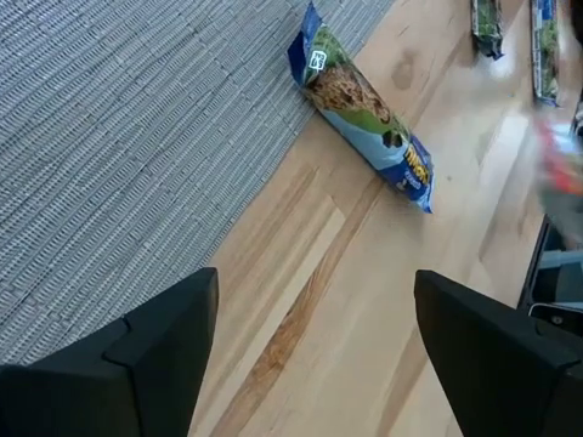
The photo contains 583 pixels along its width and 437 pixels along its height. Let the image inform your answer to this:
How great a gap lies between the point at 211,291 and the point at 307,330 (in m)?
0.10

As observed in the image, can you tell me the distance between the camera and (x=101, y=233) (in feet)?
0.43

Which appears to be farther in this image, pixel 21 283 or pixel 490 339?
pixel 21 283

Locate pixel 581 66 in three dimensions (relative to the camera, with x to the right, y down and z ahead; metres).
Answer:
(0.382, -0.201, 0.519)

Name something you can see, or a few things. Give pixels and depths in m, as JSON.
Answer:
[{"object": "blue-purple bar", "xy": [362, 109], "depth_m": 0.192}]

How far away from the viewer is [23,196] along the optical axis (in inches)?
4.56

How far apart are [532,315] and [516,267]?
0.04m

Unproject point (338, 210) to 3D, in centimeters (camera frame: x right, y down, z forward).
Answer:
(2.4, -0.4, 20.8)

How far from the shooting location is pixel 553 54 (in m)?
0.40

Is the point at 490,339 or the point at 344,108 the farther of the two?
the point at 344,108

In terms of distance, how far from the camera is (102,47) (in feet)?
0.43

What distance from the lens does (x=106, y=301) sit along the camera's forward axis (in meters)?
0.13

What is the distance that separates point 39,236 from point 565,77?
1.873 ft

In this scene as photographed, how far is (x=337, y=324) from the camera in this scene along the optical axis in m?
0.21

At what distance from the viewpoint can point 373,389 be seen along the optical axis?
0.737 ft

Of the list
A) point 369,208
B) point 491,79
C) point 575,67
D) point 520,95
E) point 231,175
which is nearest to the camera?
point 231,175

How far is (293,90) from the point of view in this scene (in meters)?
0.19

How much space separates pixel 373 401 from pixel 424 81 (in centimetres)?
20.6
